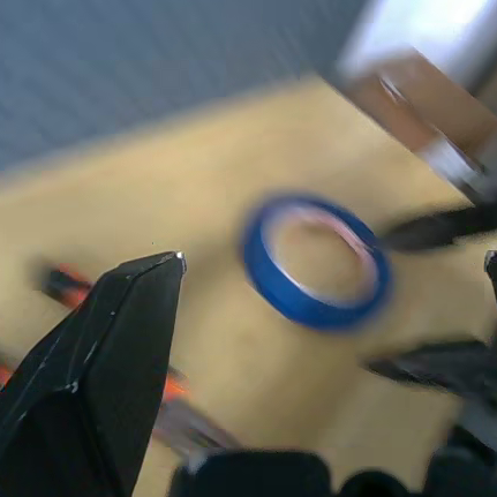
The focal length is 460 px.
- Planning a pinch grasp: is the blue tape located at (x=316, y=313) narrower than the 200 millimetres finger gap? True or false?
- True
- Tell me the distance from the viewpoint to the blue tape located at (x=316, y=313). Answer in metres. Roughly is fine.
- 0.29 metres
